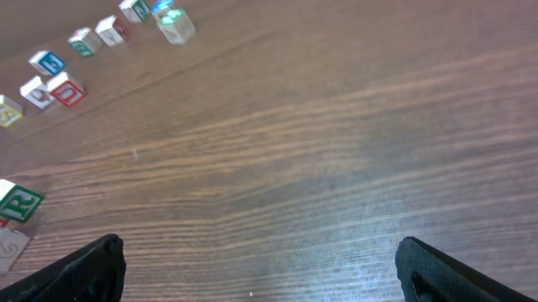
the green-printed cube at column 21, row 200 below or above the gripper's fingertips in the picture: above
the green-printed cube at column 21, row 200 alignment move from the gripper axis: left: 23.7 cm, down: 8.2 cm
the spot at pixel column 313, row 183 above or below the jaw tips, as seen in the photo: above
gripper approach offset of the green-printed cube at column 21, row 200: 14.3 cm
